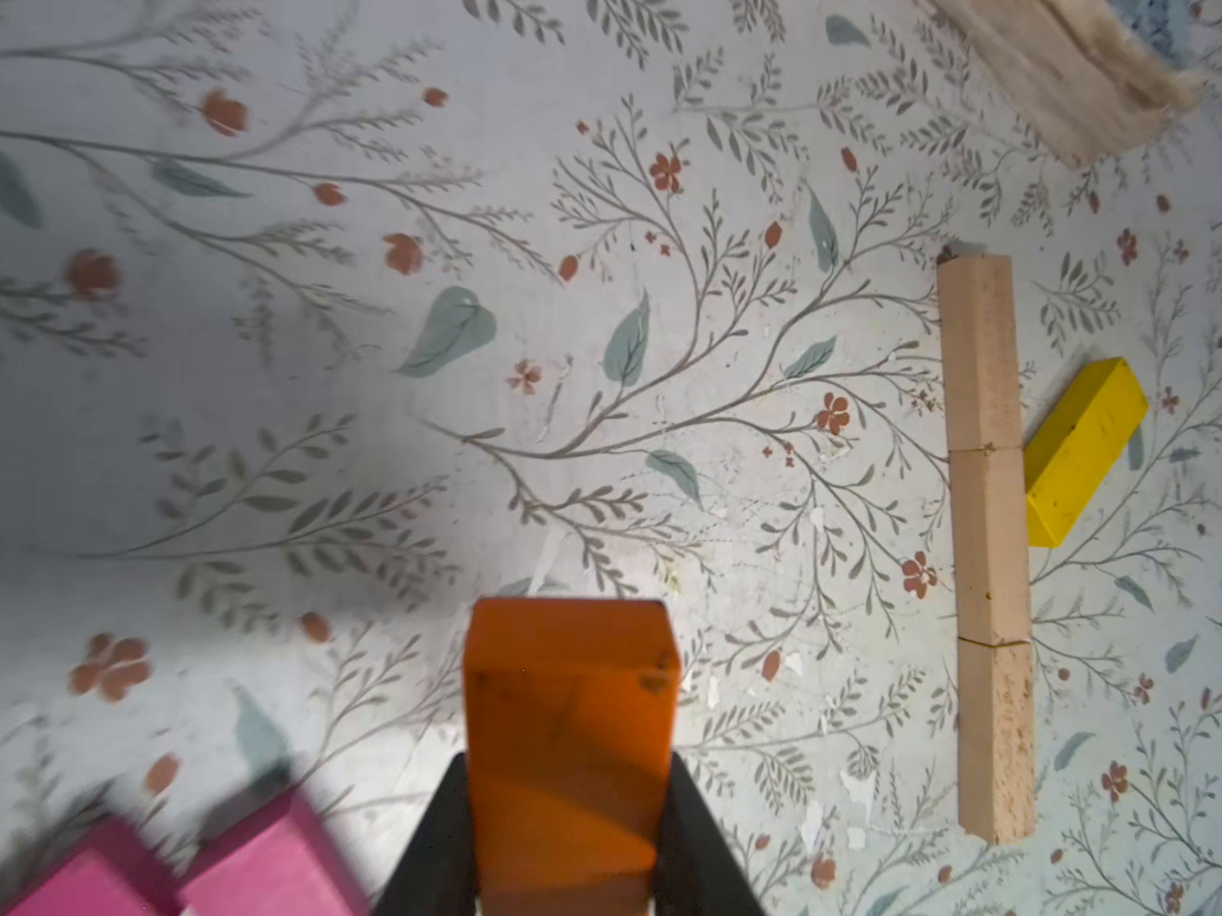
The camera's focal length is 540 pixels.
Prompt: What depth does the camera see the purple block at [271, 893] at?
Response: Roughly 13.3cm.

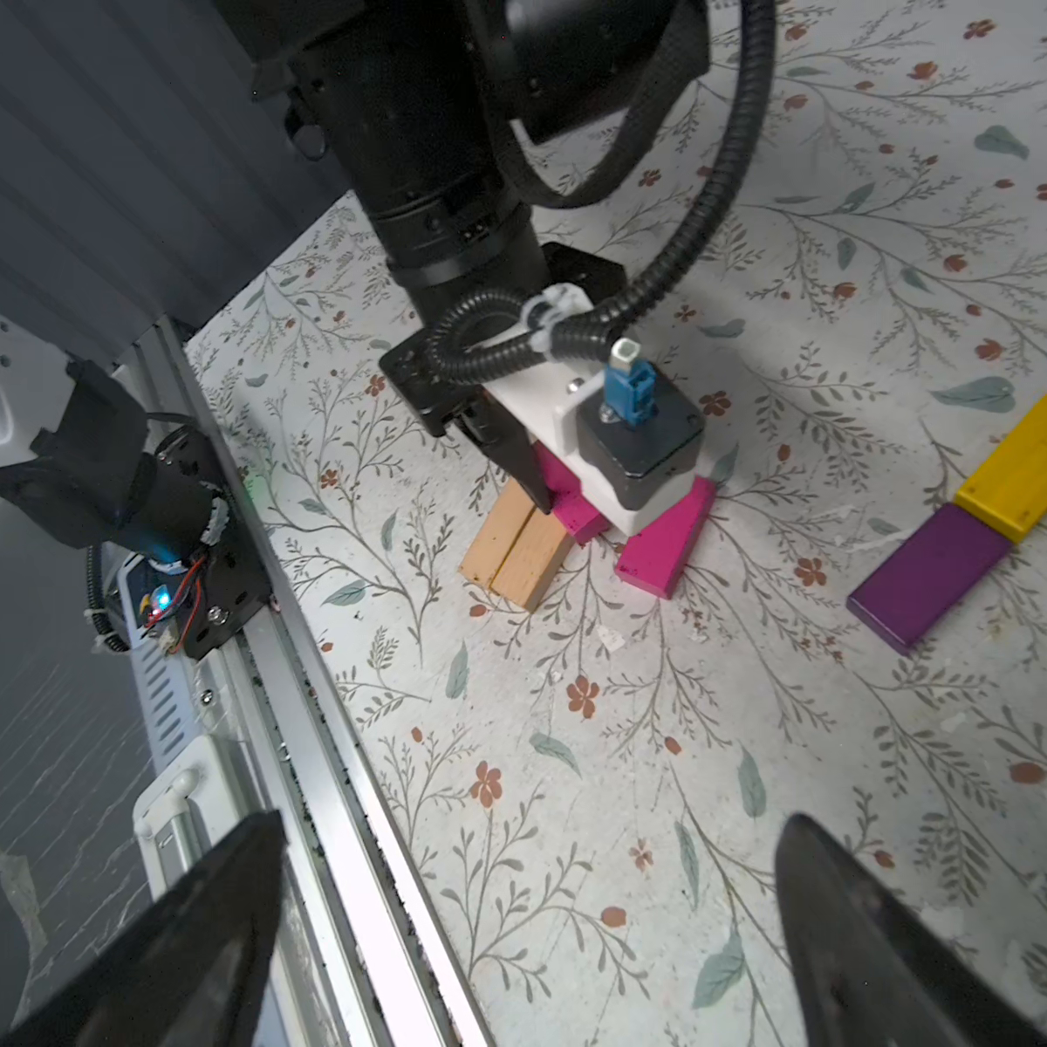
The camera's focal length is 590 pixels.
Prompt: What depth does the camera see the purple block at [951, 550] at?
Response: Roughly 24.9cm.

